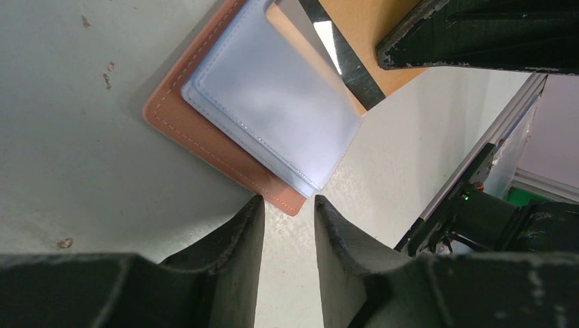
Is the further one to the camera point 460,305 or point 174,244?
point 174,244

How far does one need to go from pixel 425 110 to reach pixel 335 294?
0.208 m

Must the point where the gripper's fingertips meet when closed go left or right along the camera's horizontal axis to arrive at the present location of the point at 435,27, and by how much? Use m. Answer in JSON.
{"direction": "right", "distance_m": 0.059}

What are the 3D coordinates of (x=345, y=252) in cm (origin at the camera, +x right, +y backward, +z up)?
(1.4, -7.6, -2.3)

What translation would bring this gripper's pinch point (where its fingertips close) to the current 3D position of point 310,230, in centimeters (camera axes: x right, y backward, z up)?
(1.4, -4.7, -2.6)

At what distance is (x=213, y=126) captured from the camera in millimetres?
111

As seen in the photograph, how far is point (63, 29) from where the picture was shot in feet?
0.255

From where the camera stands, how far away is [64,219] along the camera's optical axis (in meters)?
0.095

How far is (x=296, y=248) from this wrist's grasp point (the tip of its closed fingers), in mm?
58

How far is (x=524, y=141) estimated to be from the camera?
22.73 inches

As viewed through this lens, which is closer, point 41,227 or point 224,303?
point 224,303

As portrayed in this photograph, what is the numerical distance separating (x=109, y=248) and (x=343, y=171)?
136 mm

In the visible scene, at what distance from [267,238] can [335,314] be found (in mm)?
97

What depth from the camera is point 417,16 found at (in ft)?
0.381

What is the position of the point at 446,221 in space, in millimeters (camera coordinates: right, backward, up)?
(194, -362, -69)

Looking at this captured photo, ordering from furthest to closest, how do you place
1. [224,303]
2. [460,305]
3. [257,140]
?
[257,140]
[224,303]
[460,305]

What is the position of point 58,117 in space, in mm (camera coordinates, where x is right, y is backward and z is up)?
(-67, -84, 14)

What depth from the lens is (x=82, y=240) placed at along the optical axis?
102mm

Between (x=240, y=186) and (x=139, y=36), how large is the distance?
0.243 ft

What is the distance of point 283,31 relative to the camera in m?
0.115

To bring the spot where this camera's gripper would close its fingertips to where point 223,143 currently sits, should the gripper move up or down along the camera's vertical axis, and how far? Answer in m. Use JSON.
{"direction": "up", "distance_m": 0.026}

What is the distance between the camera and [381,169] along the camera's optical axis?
23.0 centimetres

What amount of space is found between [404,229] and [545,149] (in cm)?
47.8

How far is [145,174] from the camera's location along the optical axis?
0.108m

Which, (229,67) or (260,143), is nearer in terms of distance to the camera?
(229,67)

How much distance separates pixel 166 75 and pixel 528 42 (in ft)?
0.437

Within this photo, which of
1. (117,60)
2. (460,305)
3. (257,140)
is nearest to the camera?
(460,305)
